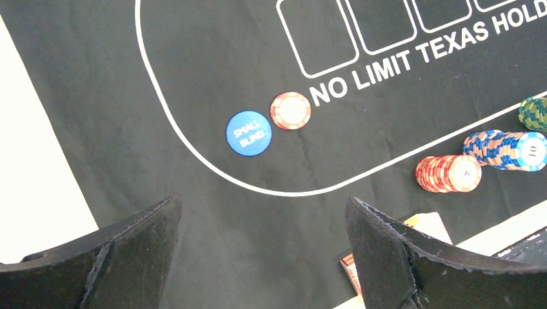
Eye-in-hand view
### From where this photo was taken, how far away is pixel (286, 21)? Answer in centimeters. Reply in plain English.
Somewhere near 30.5cm.

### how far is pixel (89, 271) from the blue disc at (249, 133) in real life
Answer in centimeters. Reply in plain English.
It comes to 23.2cm.

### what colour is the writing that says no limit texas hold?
white

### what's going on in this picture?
a gripper is over a dark texas hold'em mat with a small blind button, a loose chip and some stacks of poker chips on it.

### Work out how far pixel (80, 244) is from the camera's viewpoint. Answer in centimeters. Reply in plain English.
I'd say 8.4cm.

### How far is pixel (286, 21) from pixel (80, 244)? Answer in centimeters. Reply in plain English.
Close to 29.1cm.

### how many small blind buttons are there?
just one

